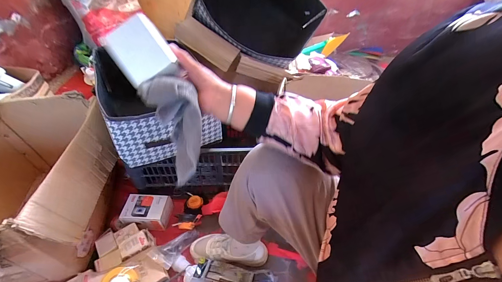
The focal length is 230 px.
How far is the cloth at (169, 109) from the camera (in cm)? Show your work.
Opposite edges: (152, 78), (193, 176)
True span ~ 16.6 cm
Apparent span = sqrt((193 - 152)**2 + (176 - 78)**2) = 106 px
Distance = focal length * true span / apparent span = 230 * 16.6 / 106 = 36.0 cm
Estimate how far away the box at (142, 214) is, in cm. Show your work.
Opposite edges: (120, 212), (172, 211)
True span ~ 17.9 cm
Apparent span = sqrt((172 - 120)**2 + (212 - 211)**2) = 52 px
Distance = focal length * true span / apparent span = 230 * 17.9 / 52 = 79.2 cm
